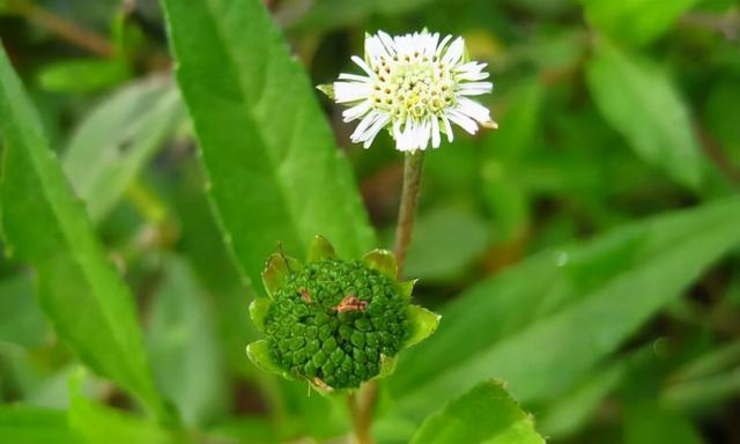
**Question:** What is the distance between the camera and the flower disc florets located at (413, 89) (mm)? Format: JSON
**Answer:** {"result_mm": 79}

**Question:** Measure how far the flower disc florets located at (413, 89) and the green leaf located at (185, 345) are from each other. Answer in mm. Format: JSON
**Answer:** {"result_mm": 48}

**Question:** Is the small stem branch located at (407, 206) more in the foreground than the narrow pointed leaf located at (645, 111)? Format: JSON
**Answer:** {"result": true}

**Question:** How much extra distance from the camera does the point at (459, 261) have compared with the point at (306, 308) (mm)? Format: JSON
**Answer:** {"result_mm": 47}

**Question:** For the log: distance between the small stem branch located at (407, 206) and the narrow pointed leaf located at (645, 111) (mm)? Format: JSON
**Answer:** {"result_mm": 37}

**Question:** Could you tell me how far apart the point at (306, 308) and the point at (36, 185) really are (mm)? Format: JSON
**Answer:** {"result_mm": 22}

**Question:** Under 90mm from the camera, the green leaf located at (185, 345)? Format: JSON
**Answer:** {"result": false}

